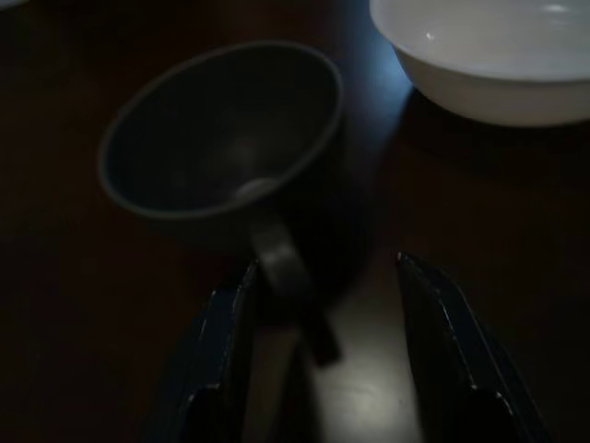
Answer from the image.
The spot at pixel (383, 79) is farther from the camera than the cup @ (220, 139) by 0.048 m.
The distance between the lens and the spot at pixel (242, 276) is 0.091 m.
The segment joining the cup @ (220, 139) and the spot at pixel (242, 276) has a length of 0.126 m.
The spot at pixel (152, 147) has a depth from the camera of 0.179 m.
In this photo, of the spot at pixel (200, 369) and the spot at pixel (351, 224), the more distant one is the spot at pixel (351, 224).
The distance from the camera to the spot at pixel (375, 185) is 0.196 m.
Straight-line distance, the spot at pixel (375, 185) to the spot at pixel (152, 147): 0.112 m.
The distance between the lens and the spot at pixel (403, 183) is 0.192 m.
